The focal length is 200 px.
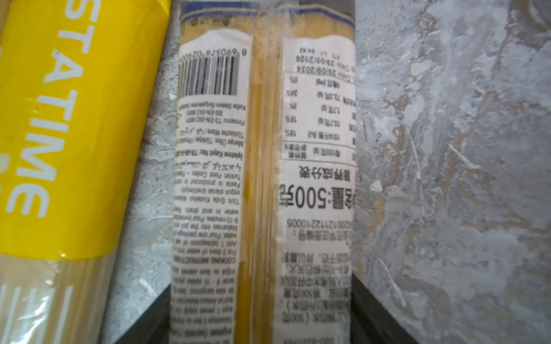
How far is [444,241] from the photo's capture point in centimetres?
10.3

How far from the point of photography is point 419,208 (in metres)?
0.10

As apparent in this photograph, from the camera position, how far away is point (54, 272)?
0.250 ft

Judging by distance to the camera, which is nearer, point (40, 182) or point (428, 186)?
point (40, 182)

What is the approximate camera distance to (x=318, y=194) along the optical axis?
0.209 ft

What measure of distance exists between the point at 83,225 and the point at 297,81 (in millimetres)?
107

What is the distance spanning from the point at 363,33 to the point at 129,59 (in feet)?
0.41

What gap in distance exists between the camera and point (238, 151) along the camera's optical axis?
63 mm

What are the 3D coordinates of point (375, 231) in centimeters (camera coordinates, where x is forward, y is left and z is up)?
(10.4, -5.0, -2.8)

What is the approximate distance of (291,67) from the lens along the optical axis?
0.07 m

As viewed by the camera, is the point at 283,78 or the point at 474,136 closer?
the point at 283,78

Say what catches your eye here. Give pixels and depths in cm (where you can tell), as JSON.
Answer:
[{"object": "table", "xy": [449, 148], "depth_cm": 10.7}, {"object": "clear navy-ended pack", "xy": [260, 148]}]

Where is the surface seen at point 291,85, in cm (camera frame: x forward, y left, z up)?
(6.8, -0.5, 2.8)

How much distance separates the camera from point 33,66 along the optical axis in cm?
8.0

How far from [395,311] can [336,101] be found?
98 millimetres

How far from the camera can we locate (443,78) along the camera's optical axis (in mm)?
110

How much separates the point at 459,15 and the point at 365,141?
8.3 centimetres
